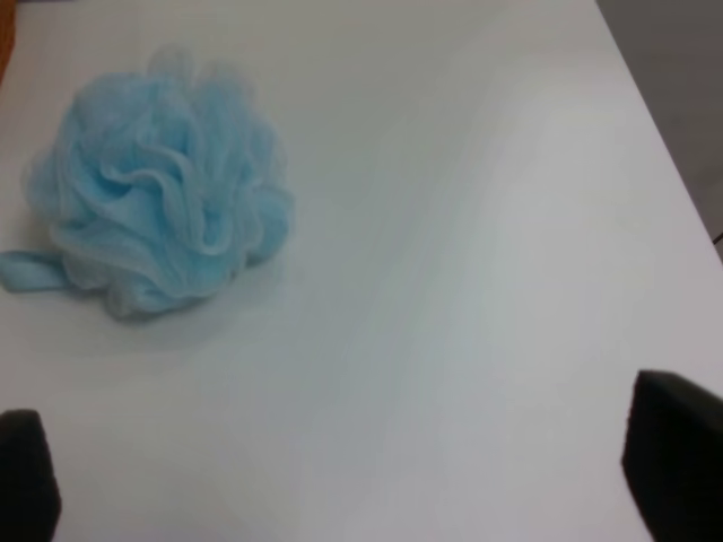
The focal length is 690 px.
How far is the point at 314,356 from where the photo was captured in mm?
322

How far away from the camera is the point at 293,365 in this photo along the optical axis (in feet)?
1.044

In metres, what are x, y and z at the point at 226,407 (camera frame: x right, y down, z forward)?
(-0.059, 0.062, 0.303)

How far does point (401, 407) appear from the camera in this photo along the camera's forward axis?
0.316 metres

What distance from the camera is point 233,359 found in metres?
0.315

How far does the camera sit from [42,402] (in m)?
0.292

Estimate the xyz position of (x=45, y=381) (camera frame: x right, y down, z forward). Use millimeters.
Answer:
(-135, 49, 298)

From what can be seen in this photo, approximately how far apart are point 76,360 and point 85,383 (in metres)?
0.012

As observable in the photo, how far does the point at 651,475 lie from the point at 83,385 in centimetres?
25.2

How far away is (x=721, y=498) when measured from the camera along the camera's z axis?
0.312 ft

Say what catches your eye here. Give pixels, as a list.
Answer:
- pouf (159, 236)

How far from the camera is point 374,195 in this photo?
379mm

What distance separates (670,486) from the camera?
0.106 m
